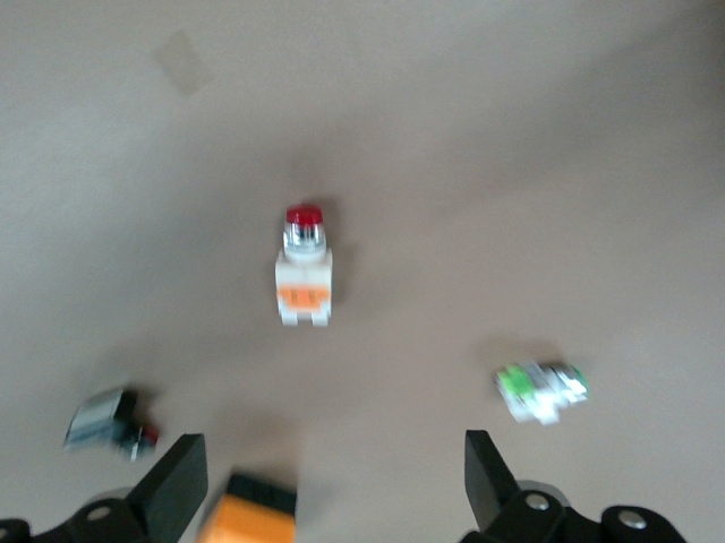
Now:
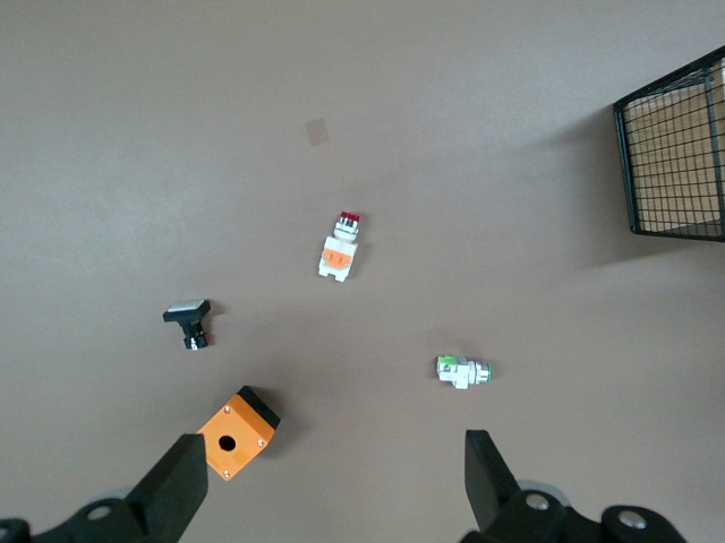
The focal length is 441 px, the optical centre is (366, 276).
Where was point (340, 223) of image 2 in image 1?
[291, 235]
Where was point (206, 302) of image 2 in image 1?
[126, 396]
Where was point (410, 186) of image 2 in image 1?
[397, 125]
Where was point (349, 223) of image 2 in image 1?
[306, 233]
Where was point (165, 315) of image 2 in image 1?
[71, 436]
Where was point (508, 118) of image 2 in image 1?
out of view
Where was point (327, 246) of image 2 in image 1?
[282, 278]
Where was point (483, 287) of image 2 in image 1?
[554, 262]
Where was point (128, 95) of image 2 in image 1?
out of view
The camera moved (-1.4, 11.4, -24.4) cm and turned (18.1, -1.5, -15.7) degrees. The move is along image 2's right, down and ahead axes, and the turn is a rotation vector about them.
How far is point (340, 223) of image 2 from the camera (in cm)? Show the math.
In image 1: (291, 235)
Lens distortion: small
With the camera's turn undone = (291, 235) rotated by (-18.1, 1.5, 15.7) degrees = (297, 356)
Parallax in y = 356 − 223 = 133 px
Pixels from centre = 356 − 276 = 80 px
Depth = (focal length × move down − pixels from centre × move ahead) / parallax = (441 × 11.4 − 80 × (-24.4)) / 133 = (5027.4 − (-1952)) / 133 = 6979.4 / 133 = 52.5 cm
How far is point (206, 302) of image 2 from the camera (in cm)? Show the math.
In image 1: (126, 396)
Lens distortion: small
With the camera's turn undone = (126, 396) rotated by (-18.1, 1.5, 15.7) degrees = (67, 479)
Parallax in y = 479 − 302 = 177 px
Pixels from centre = 479 − 276 = 203 px
Depth = (focal length × move down − pixels from centre × move ahead) / parallax = (441 × 11.4 − 203 × (-24.4)) / 177 = (5027.4 − (-4953.2)) / 177 = 9980.6 / 177 = 56.4 cm
